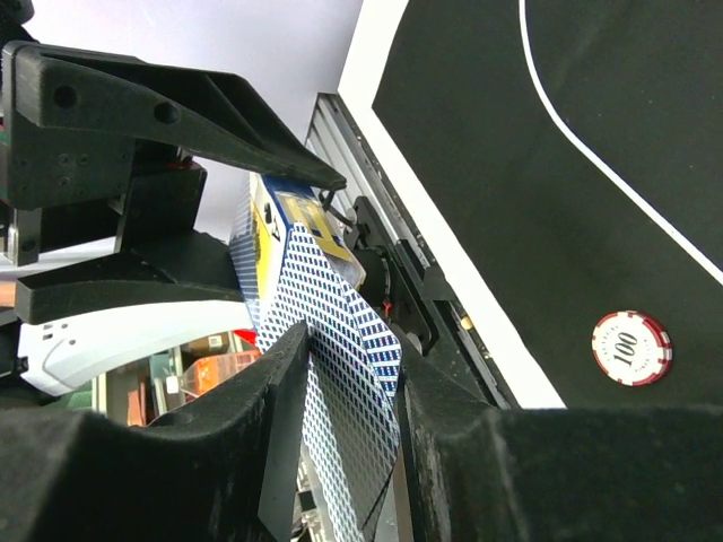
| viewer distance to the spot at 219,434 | 6.1 cm |
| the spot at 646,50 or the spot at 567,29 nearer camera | the spot at 646,50 |
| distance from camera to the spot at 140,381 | 218.0 cm |
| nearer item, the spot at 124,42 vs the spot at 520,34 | the spot at 520,34 |
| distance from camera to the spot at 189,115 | 17.0 cm |
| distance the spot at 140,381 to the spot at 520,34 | 234.5 cm |
